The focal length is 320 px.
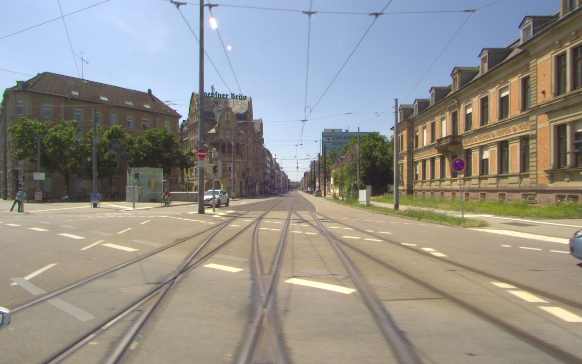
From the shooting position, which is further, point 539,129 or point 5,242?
point 539,129

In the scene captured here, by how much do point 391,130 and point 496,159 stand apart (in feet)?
84.5

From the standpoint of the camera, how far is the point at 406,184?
45225 mm

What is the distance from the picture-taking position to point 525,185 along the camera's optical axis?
22.9 m

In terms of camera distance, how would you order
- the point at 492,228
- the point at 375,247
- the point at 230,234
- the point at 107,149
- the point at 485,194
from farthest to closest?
1. the point at 107,149
2. the point at 485,194
3. the point at 492,228
4. the point at 230,234
5. the point at 375,247

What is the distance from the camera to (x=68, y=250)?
777 centimetres

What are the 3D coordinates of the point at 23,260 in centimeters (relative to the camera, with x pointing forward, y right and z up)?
(657, -554, -157)

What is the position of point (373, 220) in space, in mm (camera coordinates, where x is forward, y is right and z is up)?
(17229, 4470, -1994)

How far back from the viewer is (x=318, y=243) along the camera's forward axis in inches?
357

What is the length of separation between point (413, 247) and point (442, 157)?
3168cm

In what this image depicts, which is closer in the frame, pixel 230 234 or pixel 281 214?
pixel 230 234

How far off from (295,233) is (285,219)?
556cm

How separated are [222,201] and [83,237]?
63.5ft

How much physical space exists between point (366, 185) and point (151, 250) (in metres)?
55.3

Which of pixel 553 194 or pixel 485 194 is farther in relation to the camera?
pixel 485 194

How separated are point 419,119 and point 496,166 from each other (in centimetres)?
1749

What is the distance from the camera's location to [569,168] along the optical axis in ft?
60.1

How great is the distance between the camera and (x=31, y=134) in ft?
130

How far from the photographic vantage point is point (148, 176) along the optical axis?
129 feet

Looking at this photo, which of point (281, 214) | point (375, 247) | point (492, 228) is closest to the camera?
point (375, 247)

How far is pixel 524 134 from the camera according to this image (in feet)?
75.6

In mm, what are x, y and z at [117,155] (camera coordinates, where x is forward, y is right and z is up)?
(55412, -30063, 4336)

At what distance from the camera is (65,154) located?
41.8 meters
